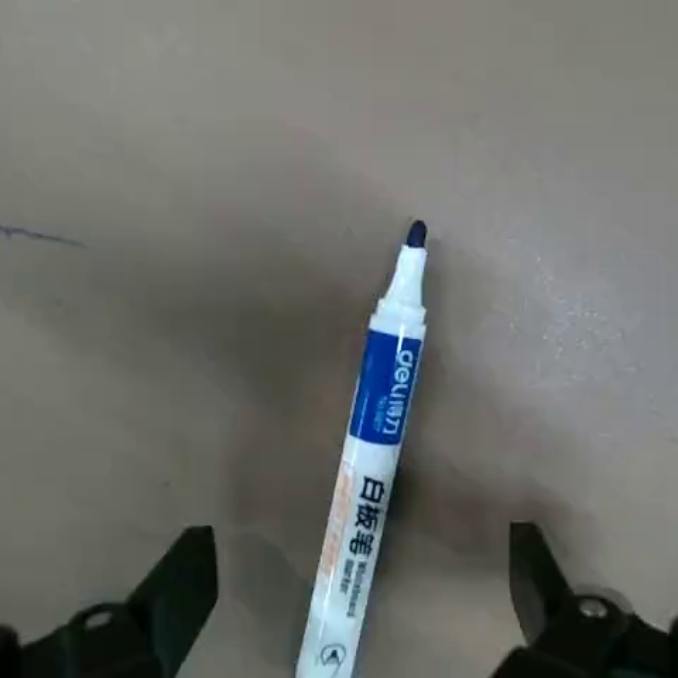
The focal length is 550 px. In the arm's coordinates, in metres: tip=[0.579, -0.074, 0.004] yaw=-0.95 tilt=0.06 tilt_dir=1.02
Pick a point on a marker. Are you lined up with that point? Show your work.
Marker: at (375, 452)
Going straight down, the gripper lands at: (367, 533)
Gap right in the image ≈ 0.004 m
Gap up in the image ≈ 0.027 m
Image right, in the arm's axes = (cos(yaw), sin(yaw)) = (cos(-0.95), sin(-0.95)) = (0.582, -0.813)
Image up, in the arm's axes = (-sin(yaw), cos(yaw)) = (0.813, 0.582)
Move = gap right × image right + gap up × image up = 0.004 × (0.582, -0.813) + 0.027 × (0.813, 0.582) = (0.024, 0.012) m
Target = tip + move = (0.579, -0.074) + (0.024, 0.012) = (0.603, -0.062) m
Distance to move = √(0.024² + 0.012²) = 0.027 m
Lined up (within 0.02 m)? 0.027 ≥ 0.02, so no
